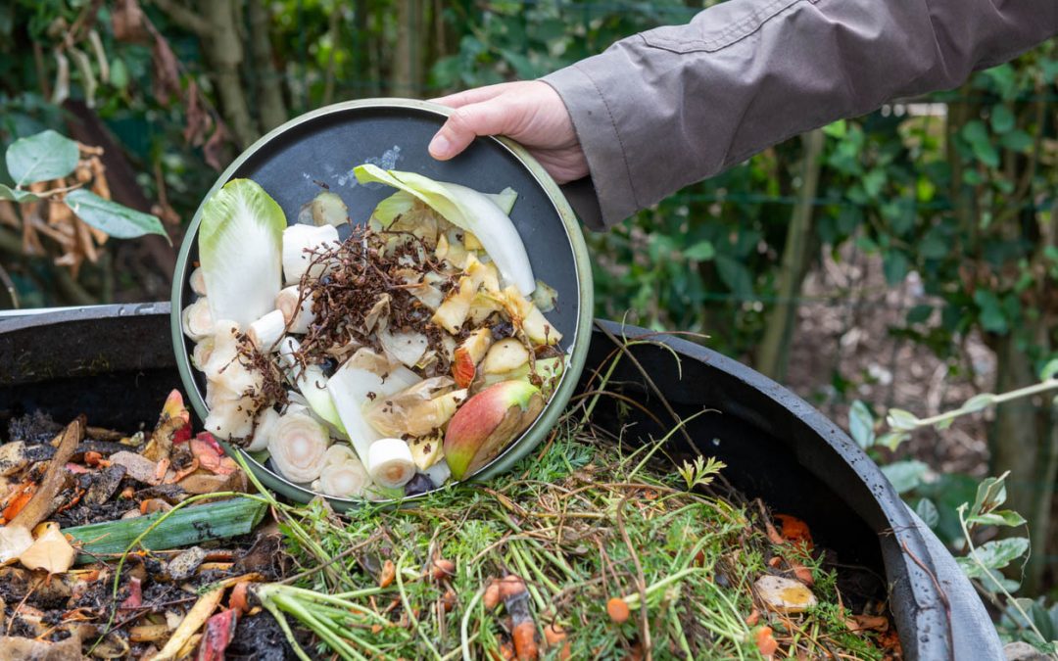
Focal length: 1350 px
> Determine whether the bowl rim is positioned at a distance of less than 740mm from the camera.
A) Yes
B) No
B
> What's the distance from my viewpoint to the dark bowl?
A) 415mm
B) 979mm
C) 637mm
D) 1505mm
B
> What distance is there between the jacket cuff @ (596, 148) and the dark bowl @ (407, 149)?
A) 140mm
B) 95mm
A
